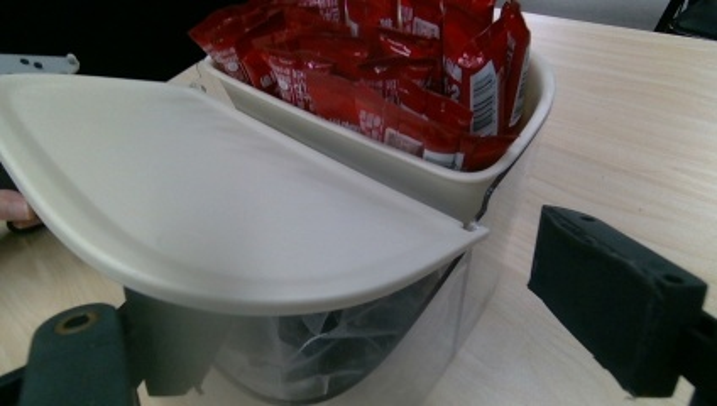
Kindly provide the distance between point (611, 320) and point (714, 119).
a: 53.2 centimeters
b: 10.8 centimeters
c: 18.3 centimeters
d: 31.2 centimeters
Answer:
d
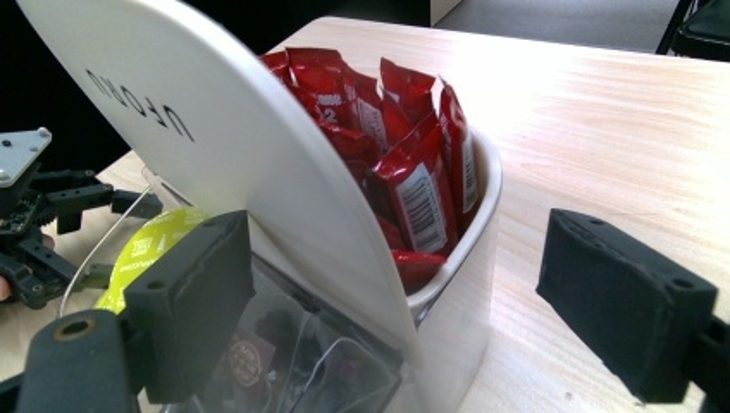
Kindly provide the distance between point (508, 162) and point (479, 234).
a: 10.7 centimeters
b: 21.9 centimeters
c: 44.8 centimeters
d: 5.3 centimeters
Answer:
b
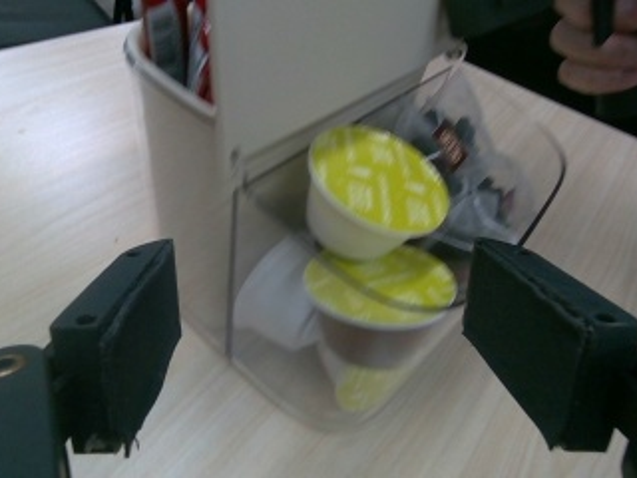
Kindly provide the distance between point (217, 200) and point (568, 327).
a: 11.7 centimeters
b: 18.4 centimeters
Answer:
a
